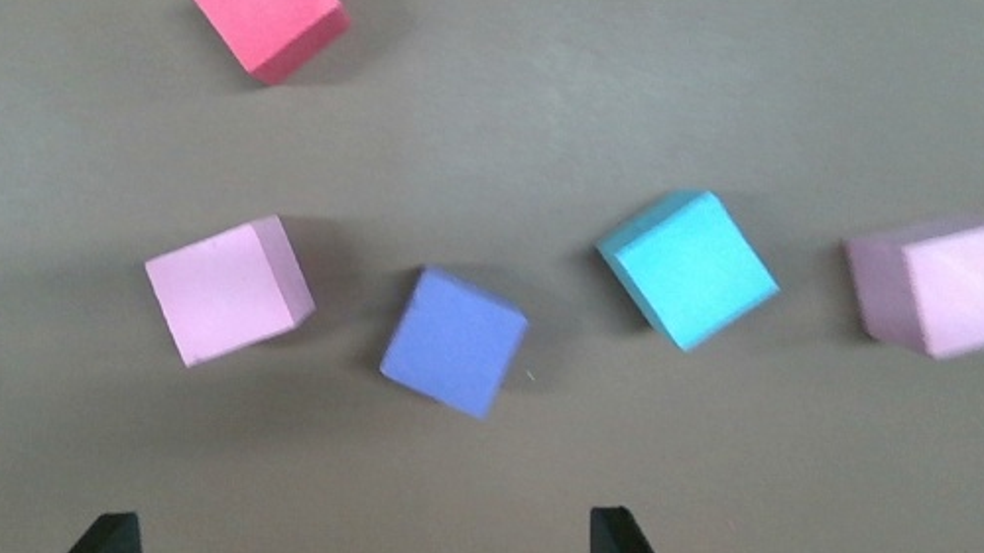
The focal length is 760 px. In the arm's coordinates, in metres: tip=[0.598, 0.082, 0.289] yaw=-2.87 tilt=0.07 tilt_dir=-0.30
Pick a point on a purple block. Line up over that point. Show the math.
Purple block: pixel (459, 335)
Where the gripper would land: (419, 321)
Offset right in the image ≈ 0.021 m
Offset up in the image ≈ -0.008 m
Image right, in the arm's axes = (cos(yaw), sin(yaw)) = (cos(-2.87), sin(-2.87)) = (-0.963, -0.268)
Image up, in the arm's axes = (-sin(yaw), cos(yaw)) = (0.268, -0.963)
Move = offset right × image right + offset up × image up = 0.021 × (-0.963, -0.268) + (-0.008) × (0.268, -0.963) = (-0.022, 0.002) m
New position = tip + move = (0.598, 0.082) + (-0.022, 0.002) = (0.576, 0.084) m
Distance to move = √((-0.022)² + 0.002²) = 0.022 m
Lined up before the move (within 0.02 m)? 0.022 ≥ 0.02, so no
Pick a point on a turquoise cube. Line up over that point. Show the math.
Turquoise cube: pixel (681, 256)
Where the gripper would land: (419, 321)
Offset right in the image ≈ 0.134 m
Offset up in the image ≈ 0.031 m
Image right, in the arm's axes = (cos(yaw), sin(yaw)) = (cos(-2.87), sin(-2.87)) = (-0.963, -0.268)
Image up, in the arm's axes = (-sin(yaw), cos(yaw)) = (0.268, -0.963)
Move = offset right × image right + offset up × image up = 0.134 × (-0.963, -0.268) + 0.031 × (0.268, -0.963) = (-0.121, -0.066) m
New position = tip + move = (0.598, 0.082) + (-0.121, -0.066) = (0.477, 0.016) m
Distance to move = √((-0.121)² + (-0.066)²) = 0.138 m
Lined up before the move (within 0.02 m)? 0.138 ≥ 0.02, so no
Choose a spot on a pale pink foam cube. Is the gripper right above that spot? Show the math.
Pale pink foam cube: pixel (953, 286)
Where the gripper would land: (419, 321)
Offset right in the image ≈ 0.271 m
Offset up in the image ≈ 0.015 m
Image right, in the arm's axes = (cos(yaw), sin(yaw)) = (cos(-2.87), sin(-2.87)) = (-0.963, -0.268)
Image up, in the arm's axes = (-sin(yaw), cos(yaw)) = (0.268, -0.963)
Move = offset right × image right + offset up × image up = 0.271 × (-0.963, -0.268) + 0.015 × (0.268, -0.963) = (-0.257, -0.087) m
New position = tip + move = (0.598, 0.082) + (-0.257, -0.087) = (0.341, -0.005) m
Distance to move = √((-0.257)² + (-0.087)²) = 0.271 m
Lined up (within 0.02 m)? 0.271 ≥ 0.02, so no
